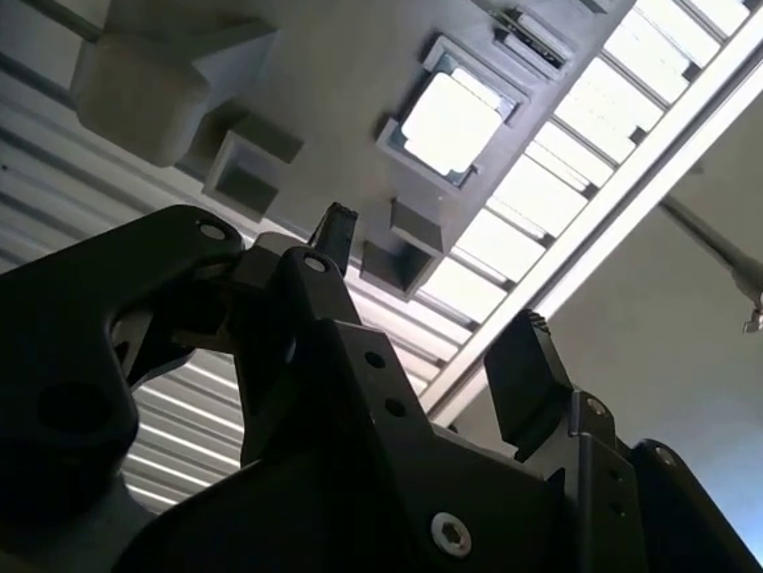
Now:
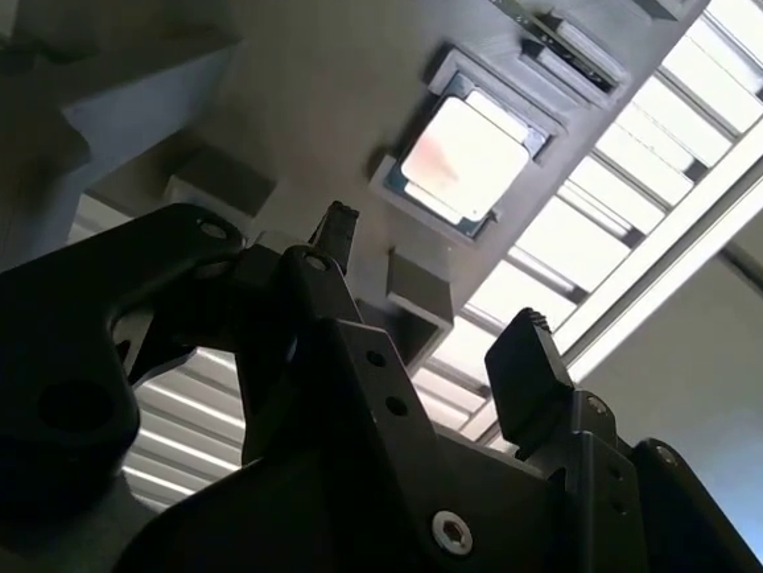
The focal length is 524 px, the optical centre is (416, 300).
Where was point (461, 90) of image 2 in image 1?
[447, 67]
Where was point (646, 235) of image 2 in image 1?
[599, 188]
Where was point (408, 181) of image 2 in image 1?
[407, 139]
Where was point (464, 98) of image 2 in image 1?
[450, 73]
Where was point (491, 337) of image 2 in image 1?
[476, 276]
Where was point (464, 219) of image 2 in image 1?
[451, 171]
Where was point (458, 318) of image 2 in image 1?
[448, 259]
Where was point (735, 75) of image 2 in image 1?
[663, 57]
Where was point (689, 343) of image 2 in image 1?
[677, 329]
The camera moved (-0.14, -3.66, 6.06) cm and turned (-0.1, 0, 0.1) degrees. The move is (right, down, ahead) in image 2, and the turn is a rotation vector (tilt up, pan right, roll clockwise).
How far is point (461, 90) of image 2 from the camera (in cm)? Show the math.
In image 1: (447, 67)
Lens distortion: small
Corrected for the turn = (447, 67) rotated by (0.1, 0, -0.1) degrees = (447, 66)
Shift in y = 66 - 90 = -24 px
Pixels from centre = 66 - 300 = -234 px
Depth = (focal length * move down - pixels from centre * move ahead) / shift = (524 * (-3.66) - (-234) * 6.06) / (-24) = (-1917.84 - (-1418.04)) / (-24) = -499.8 / (-24) = 20.8 cm
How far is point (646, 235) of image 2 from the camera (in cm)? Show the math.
In image 1: (599, 188)
Lens distortion: small
Corrected for the turn = (599, 188) rotated by (0.1, 0, -0.1) degrees = (599, 187)
Shift in y = 187 - 235 = -48 px
Pixels from centre = 187 - 300 = -113 px
Depth = (focal length * move down - pixels from centre * move ahead) / shift = (524 * (-3.66) - (-113) * 6.06) / (-48) = (-1917.84 - (-684.78)) / (-48) = -1233.06 / (-48) = 25.7 cm
